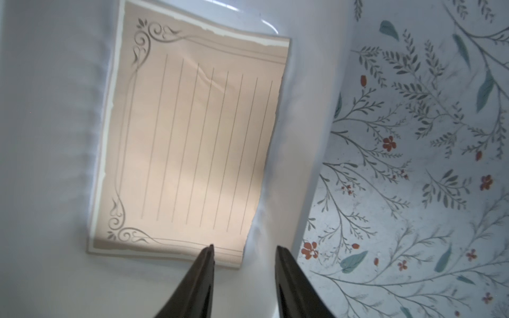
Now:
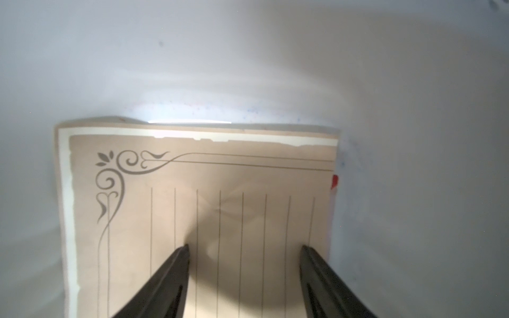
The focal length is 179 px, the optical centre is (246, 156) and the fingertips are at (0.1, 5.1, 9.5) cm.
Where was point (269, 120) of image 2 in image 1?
[250, 26]
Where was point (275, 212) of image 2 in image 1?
[247, 88]
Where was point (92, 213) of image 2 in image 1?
[129, 58]
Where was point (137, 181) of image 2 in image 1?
[159, 46]
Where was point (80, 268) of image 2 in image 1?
[116, 91]
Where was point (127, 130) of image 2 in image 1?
[157, 8]
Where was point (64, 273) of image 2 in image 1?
[105, 92]
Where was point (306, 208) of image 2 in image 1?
[266, 87]
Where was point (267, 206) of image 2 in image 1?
[242, 83]
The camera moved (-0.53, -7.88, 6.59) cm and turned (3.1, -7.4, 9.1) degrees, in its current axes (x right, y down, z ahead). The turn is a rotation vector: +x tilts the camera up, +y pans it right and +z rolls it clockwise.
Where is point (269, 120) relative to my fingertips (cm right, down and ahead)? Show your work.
In image 1: (250, 26)
Lens distortion: small, but non-square pixels can throw off triangulation
Depth ~ 9.2 cm
Right of the camera ~ 1.1 cm
Down from the camera ~ -1.7 cm
Offset = (right, down, depth) - fingertips = (1.1, -1.7, 9.2) - (0.1, 5.1, 9.5) = (1.0, -6.8, -0.3) cm
Between the fingers? no
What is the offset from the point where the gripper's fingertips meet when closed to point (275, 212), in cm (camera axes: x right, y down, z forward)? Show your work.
In image 1: (247, 88)
Lens distortion: small, but non-square pixels can throw off triangulation
Depth ~ 9.1 cm
Right of the camera = (x - centre x) * depth / focal length = (275 - 246) * 9.1 / 179 = 1.5 cm
Down from the camera = (y - centre y) * depth / focal length = (212 - 156) * 9.1 / 179 = 2.8 cm
Offset = (right, down, depth) - fingertips = (1.5, 2.8, 9.1) - (0.1, 5.1, 9.5) = (1.4, -2.3, -0.4) cm
Between the fingers? no
